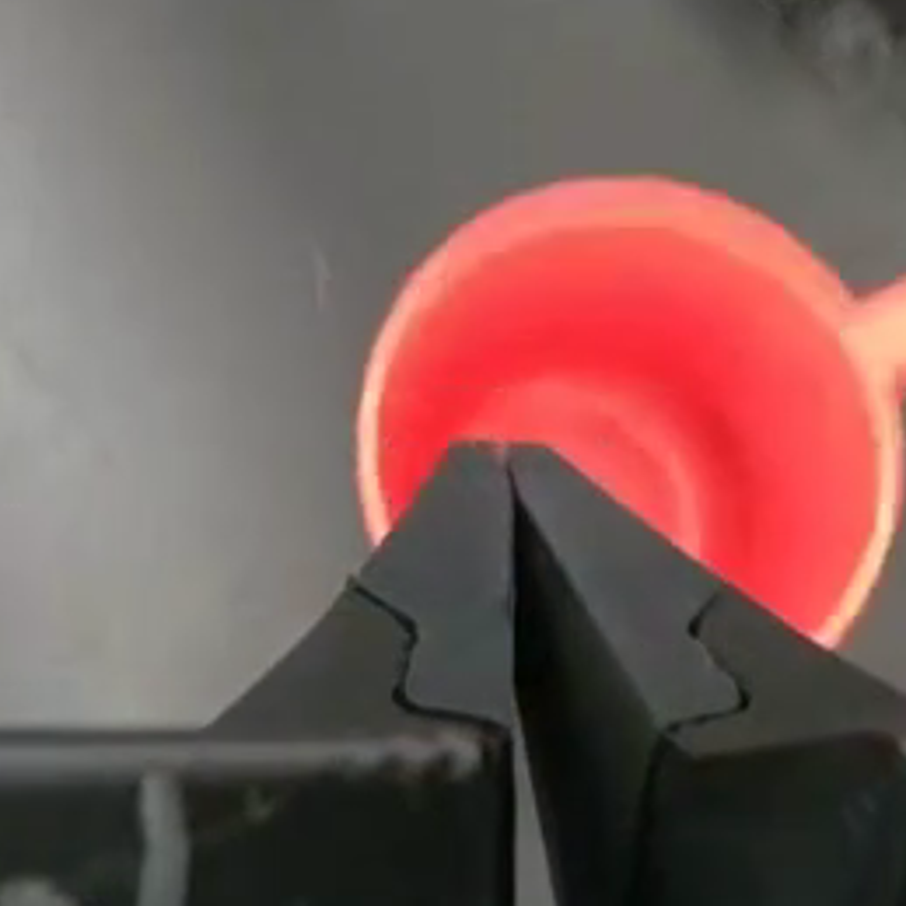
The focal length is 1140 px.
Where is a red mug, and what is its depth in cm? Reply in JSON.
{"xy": [627, 330], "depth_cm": 24.6}
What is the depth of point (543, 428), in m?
0.273
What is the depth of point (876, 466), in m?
0.189
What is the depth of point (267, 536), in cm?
27.9
